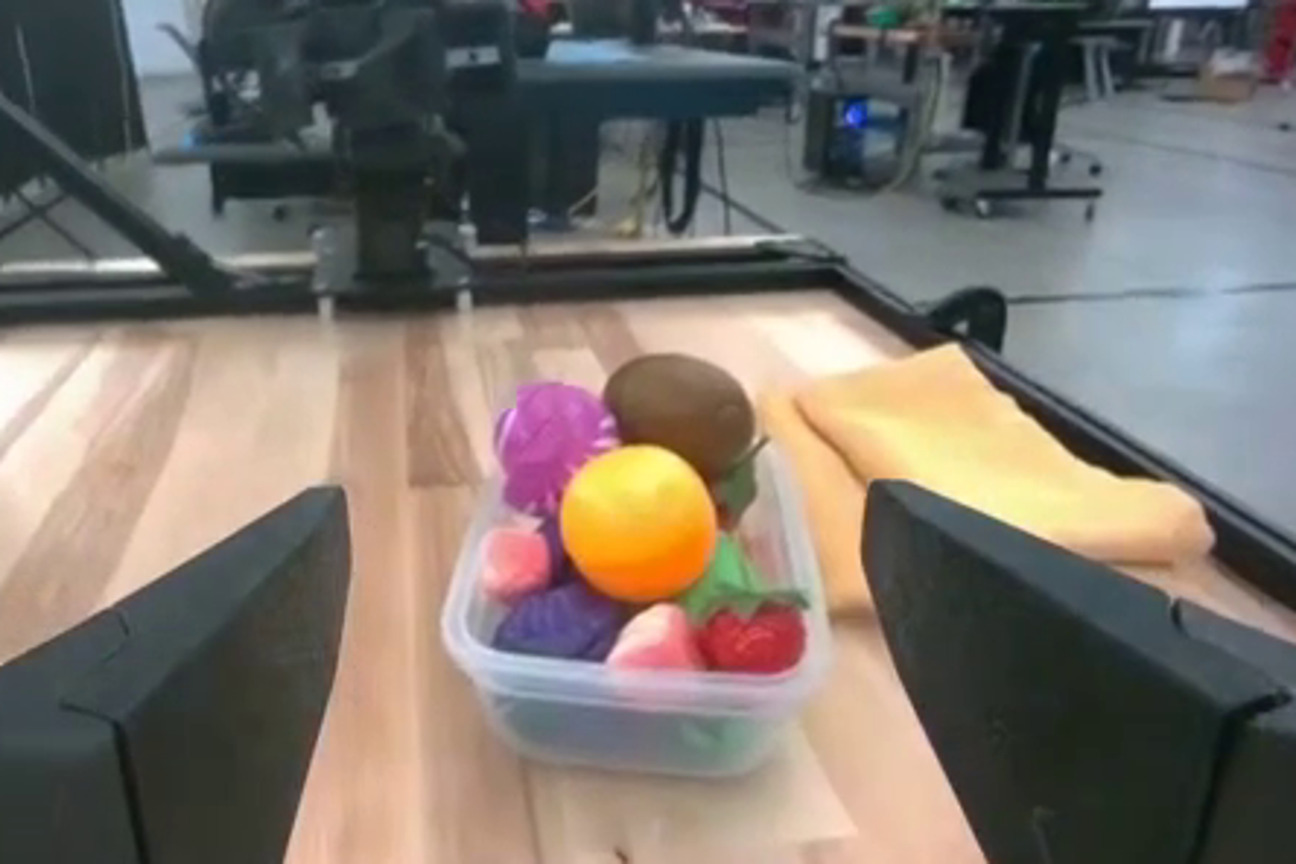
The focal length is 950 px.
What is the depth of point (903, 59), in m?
4.856
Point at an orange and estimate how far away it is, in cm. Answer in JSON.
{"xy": [637, 500], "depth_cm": 31.5}
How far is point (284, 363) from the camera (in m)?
0.652
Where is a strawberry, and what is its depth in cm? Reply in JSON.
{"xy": [754, 631], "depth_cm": 27.7}
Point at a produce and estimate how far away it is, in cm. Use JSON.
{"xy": [675, 398], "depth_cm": 36.7}
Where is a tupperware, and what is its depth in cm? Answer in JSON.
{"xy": [687, 725], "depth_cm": 28.8}
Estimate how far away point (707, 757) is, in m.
0.299
